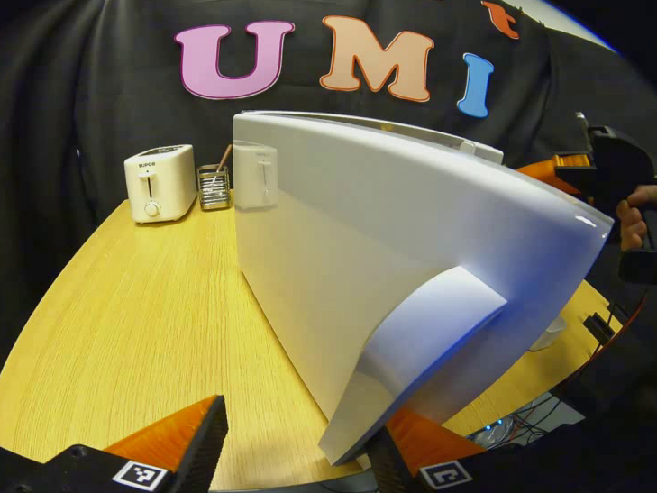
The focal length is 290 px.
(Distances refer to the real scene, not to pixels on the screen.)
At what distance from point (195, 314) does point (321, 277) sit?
233 mm

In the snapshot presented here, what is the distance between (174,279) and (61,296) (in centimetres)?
20.3

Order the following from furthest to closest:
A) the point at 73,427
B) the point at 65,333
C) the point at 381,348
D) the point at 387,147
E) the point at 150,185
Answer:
the point at 150,185, the point at 65,333, the point at 73,427, the point at 387,147, the point at 381,348

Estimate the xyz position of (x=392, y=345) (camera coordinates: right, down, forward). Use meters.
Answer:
(0.020, 0.032, 0.079)

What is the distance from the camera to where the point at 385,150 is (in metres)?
0.105

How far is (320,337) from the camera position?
7.36 inches

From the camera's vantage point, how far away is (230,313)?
1.093 ft

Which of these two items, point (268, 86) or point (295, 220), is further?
point (268, 86)

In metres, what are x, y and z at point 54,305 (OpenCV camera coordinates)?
(-0.412, 0.085, 0.277)

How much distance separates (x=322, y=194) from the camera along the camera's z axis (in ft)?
0.501

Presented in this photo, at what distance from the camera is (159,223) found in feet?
1.800

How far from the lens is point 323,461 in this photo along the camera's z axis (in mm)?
177

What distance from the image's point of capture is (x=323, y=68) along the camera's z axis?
64.8 centimetres

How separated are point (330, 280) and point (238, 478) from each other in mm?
199

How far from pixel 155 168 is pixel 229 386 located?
47.4 cm

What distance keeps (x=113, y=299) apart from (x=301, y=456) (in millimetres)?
341

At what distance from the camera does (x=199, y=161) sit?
28.81 inches

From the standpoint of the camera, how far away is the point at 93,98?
19.10 inches

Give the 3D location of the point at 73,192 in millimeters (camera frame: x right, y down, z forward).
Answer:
(-702, -209, 560)

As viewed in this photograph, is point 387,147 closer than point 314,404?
Yes

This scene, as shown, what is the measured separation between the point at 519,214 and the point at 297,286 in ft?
0.545

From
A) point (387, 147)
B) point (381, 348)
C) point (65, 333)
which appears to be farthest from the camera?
point (65, 333)
